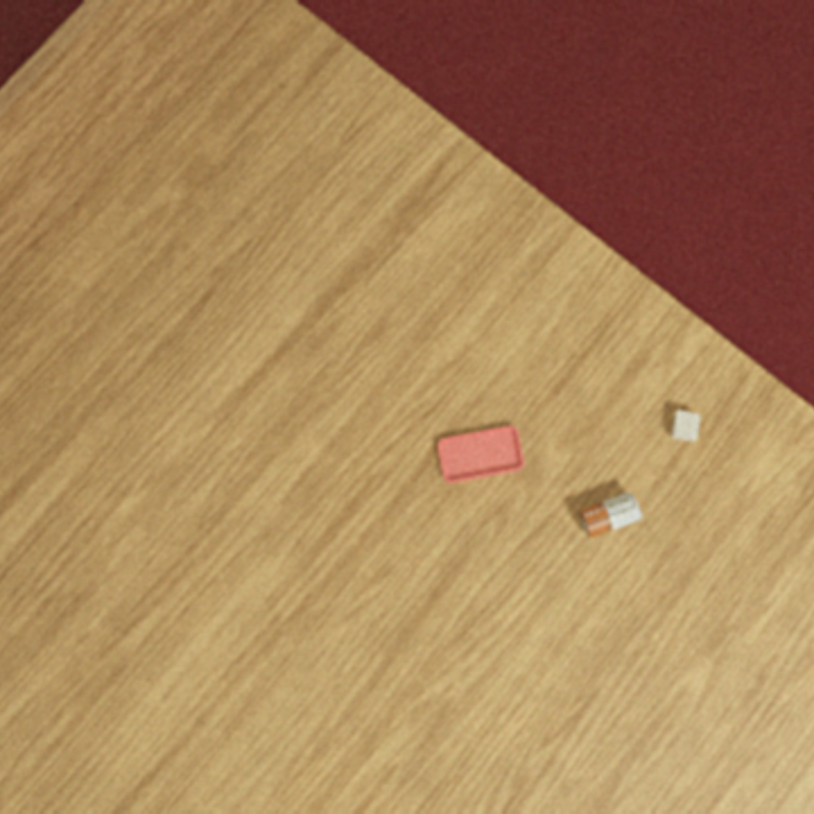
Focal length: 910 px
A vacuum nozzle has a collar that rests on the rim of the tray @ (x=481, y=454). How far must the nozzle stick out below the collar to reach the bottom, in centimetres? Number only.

0.8

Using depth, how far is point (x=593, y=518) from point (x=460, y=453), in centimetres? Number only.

16.8

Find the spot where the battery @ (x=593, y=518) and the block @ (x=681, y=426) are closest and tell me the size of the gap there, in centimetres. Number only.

8.1

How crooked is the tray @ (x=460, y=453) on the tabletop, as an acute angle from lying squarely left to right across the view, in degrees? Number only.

10

